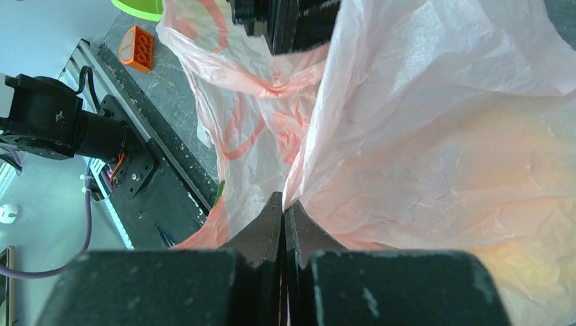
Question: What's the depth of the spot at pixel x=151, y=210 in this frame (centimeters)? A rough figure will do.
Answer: Around 39 centimeters.

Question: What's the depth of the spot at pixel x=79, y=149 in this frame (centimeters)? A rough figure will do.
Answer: Around 38 centimeters.

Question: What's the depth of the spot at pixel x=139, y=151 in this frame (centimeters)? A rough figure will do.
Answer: Around 41 centimeters.

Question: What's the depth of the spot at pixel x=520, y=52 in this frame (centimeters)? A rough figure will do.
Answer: Around 21 centimeters.

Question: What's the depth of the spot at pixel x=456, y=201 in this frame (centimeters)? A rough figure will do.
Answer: Around 22 centimeters.

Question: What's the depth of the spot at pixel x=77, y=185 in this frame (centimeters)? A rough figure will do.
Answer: Around 50 centimeters.

